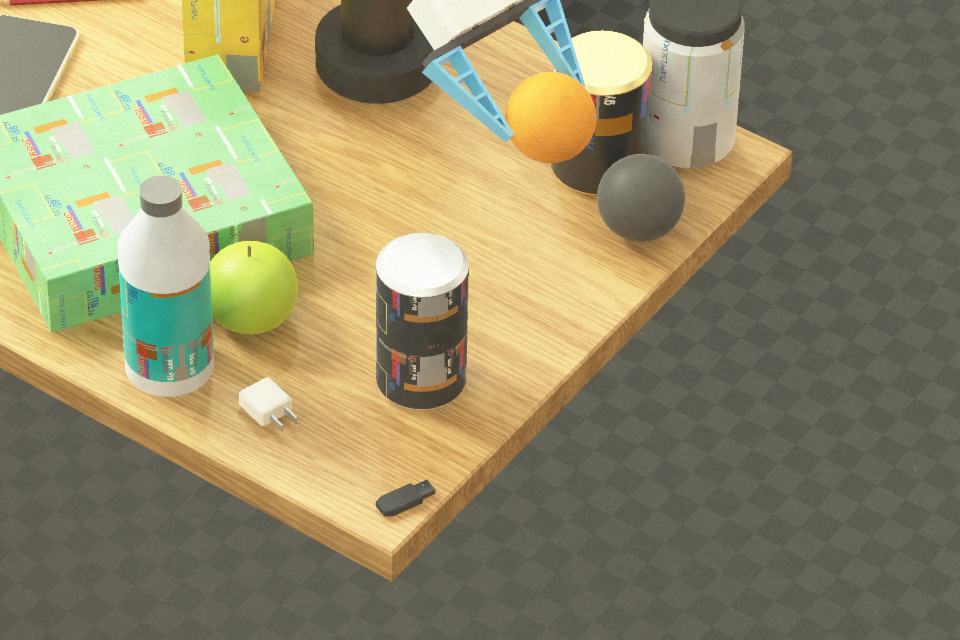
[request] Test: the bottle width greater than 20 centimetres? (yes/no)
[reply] no
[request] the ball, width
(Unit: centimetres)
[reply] 7 centimetres
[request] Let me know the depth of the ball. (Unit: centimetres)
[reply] 295 centimetres
